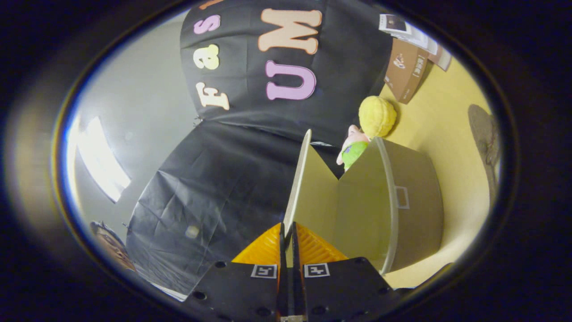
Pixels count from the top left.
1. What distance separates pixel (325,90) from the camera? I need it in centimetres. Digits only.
71.7
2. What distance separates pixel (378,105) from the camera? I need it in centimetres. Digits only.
36.8
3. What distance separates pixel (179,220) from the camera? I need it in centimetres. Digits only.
63.3
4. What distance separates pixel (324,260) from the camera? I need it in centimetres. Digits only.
7.7
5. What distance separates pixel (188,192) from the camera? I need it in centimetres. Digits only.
74.7
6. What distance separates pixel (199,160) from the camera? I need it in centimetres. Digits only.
89.8
